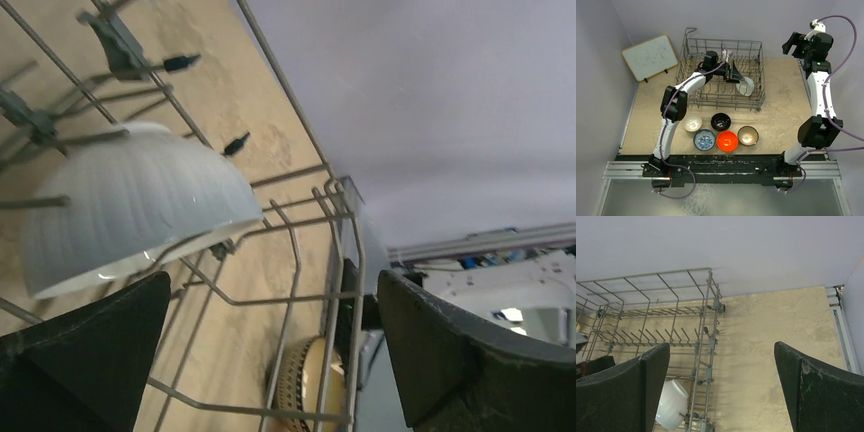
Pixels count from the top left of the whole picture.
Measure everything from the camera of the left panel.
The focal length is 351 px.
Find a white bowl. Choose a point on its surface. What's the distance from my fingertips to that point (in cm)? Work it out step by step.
Where the fingertips would meet: pixel (273, 277), depth ≈ 14.8 cm
White bowl: pixel (126, 207), depth ≈ 13.7 cm
Forward = object depth − fingertip depth = 13.7 − 14.8 = -1.1 cm
Right of the fingertips ≈ -5.7 cm
Down from the fingertips ≈ -2.9 cm
Total distance = √(forward² + right² + down²) = √((-1.1)² + (-5.7)² + (-2.9)²) = 6.5 cm
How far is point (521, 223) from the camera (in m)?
0.789
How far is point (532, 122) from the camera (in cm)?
59.5
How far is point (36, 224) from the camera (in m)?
0.143
